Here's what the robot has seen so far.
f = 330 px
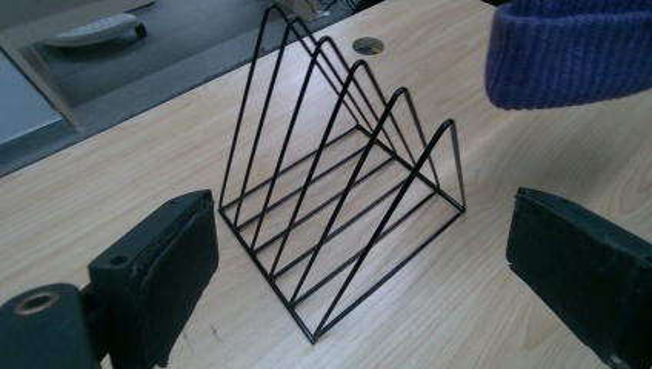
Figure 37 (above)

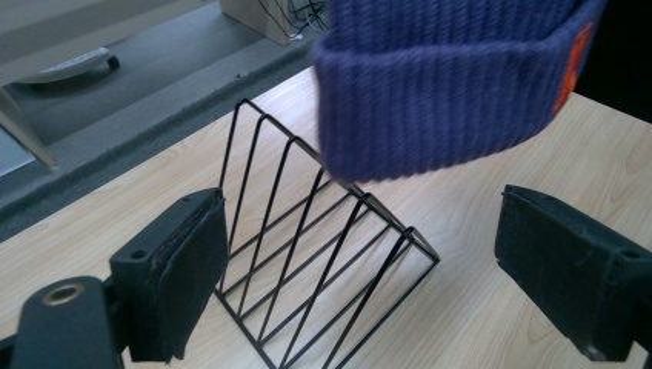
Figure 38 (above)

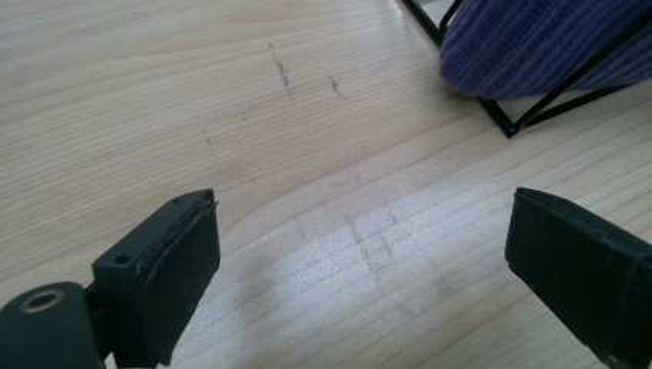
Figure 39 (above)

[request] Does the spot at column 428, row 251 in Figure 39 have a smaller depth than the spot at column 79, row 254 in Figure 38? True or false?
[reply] true
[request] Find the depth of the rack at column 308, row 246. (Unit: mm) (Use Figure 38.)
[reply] 362 millimetres
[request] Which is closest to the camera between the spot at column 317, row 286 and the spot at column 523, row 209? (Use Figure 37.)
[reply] the spot at column 523, row 209
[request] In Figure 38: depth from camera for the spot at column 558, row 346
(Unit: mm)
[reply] 295 millimetres
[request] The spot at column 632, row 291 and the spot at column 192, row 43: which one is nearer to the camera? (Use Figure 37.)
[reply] the spot at column 632, row 291
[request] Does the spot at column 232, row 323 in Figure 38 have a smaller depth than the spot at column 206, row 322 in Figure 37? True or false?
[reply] false
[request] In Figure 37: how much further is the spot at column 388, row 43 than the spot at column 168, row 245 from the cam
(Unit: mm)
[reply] 443 millimetres
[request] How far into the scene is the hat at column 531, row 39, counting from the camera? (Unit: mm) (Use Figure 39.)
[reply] 107 millimetres
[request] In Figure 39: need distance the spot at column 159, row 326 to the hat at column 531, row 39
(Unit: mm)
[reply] 131 millimetres
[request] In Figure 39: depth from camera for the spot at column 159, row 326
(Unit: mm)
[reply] 64 millimetres
